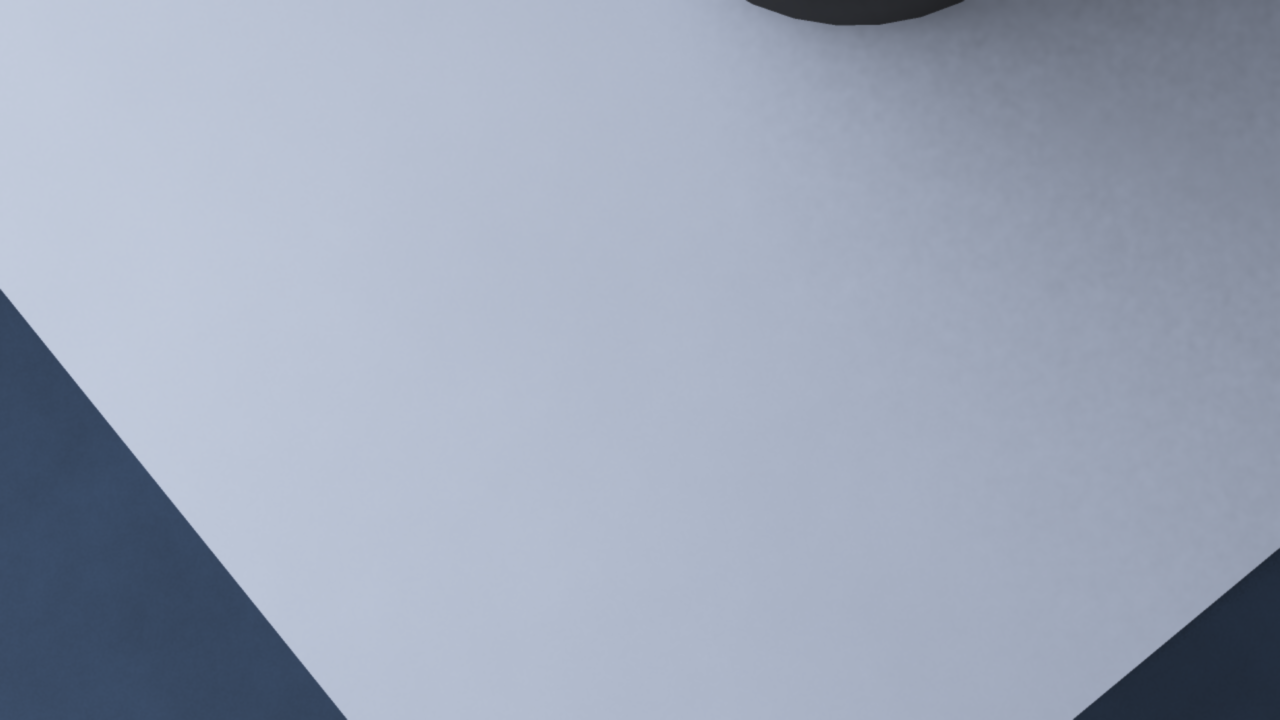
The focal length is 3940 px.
Query: What's the camera depth reading for the surface at (x=843, y=188) (centimetres)? Return JSON.
Result: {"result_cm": 70.0}
Query: What's the camera depth reading for the surface at (x=747, y=22) (centimetres)? Return JSON.
Result: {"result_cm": 70.4}
Query: What's the camera depth reading for the surface at (x=535, y=445) (centimetres)? Return JSON.
Result: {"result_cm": 69.4}
Query: What's the camera depth reading for the surface at (x=763, y=206) (centimetres)? Return JSON.
Result: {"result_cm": 69.9}
Query: What's the camera depth reading for the surface at (x=1101, y=364) (centimetres)? Return JSON.
Result: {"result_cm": 69.6}
